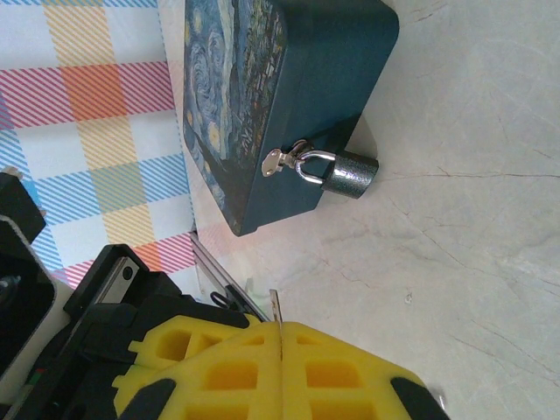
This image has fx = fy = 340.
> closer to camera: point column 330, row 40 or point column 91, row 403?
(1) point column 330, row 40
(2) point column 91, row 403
2
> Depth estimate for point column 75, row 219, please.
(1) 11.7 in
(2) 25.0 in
2
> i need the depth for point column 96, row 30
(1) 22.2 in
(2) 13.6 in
1
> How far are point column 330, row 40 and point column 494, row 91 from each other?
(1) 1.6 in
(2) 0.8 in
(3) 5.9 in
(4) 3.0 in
4
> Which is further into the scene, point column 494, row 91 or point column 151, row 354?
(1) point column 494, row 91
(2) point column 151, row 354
1
